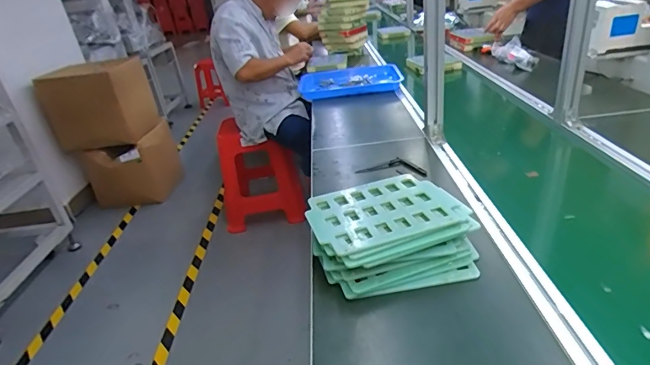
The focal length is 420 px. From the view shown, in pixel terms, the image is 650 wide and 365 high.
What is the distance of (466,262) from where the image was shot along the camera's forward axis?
2.006ft

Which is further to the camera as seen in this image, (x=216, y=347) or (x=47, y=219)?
(x=47, y=219)

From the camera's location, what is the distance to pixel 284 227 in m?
2.129

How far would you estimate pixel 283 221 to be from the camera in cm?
214.9

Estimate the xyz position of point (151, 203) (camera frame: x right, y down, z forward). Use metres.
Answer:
(-1.038, 0.131, 2.587)

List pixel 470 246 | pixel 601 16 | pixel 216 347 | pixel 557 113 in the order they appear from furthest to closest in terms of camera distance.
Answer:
pixel 216 347 > pixel 601 16 > pixel 557 113 > pixel 470 246

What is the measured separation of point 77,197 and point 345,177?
7.041 ft

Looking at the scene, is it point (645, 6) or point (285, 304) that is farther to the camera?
point (285, 304)

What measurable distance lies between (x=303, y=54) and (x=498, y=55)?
2.661 ft

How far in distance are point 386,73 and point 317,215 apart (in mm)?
1152

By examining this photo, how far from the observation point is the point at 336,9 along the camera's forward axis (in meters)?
2.046

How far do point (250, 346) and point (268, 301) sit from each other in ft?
0.777

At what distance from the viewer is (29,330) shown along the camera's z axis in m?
1.733

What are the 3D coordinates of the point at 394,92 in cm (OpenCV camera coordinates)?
(24.6, -31.4, 147.7)

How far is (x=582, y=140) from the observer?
0.997 metres

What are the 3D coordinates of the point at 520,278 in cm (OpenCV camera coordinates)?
(27.6, 13.6, 57.0)

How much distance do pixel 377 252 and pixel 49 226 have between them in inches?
82.26

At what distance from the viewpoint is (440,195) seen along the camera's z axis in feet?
2.296

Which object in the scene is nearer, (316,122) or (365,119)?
(316,122)

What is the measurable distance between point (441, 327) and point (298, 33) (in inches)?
84.22

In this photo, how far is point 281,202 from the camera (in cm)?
212.4

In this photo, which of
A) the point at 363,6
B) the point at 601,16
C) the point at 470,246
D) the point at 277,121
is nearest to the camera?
the point at 470,246

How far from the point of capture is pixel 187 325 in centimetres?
163.1
